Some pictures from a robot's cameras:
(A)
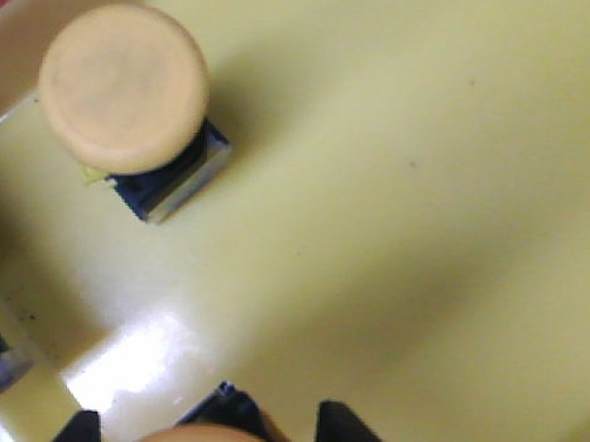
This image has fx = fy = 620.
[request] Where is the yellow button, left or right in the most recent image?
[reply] left
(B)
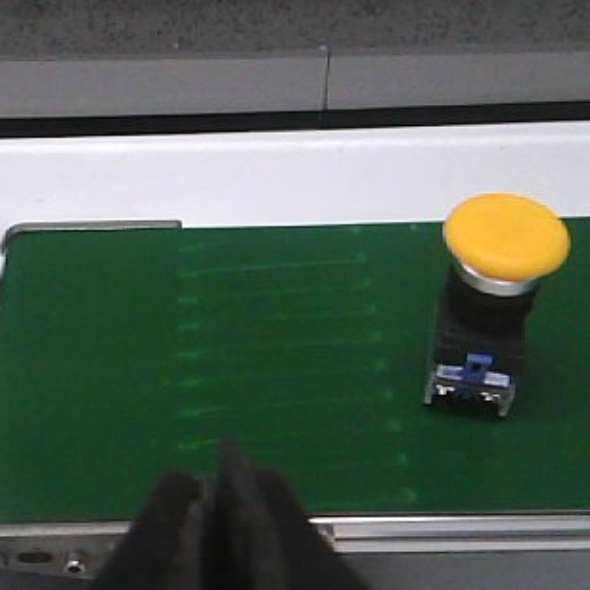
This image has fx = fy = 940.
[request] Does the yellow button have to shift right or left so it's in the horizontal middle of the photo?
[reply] left
